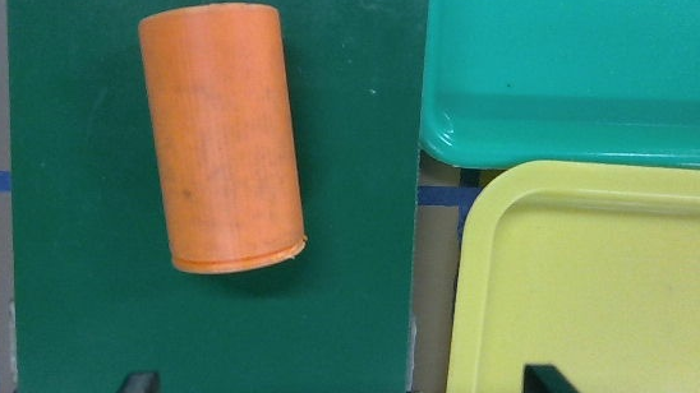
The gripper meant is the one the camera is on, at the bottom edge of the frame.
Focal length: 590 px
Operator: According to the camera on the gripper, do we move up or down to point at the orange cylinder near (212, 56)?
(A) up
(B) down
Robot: A
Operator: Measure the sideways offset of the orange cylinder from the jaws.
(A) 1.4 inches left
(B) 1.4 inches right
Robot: A
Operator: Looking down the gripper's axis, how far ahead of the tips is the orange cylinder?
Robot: 0.9 inches.
